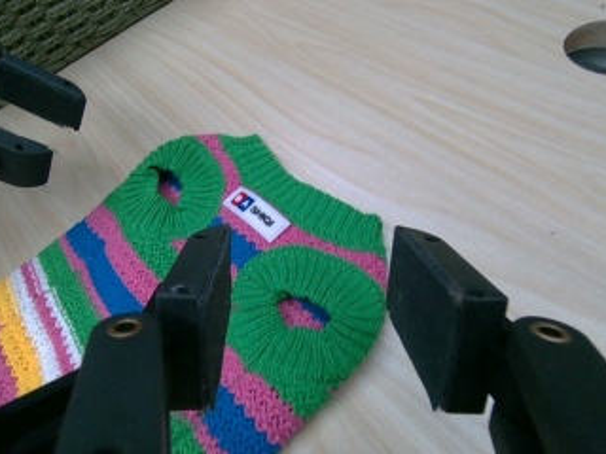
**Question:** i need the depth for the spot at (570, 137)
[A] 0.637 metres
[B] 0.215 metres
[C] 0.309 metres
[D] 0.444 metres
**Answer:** [B]

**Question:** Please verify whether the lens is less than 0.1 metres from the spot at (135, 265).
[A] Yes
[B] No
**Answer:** [B]

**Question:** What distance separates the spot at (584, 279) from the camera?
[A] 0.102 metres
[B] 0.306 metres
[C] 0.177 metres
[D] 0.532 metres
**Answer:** [C]

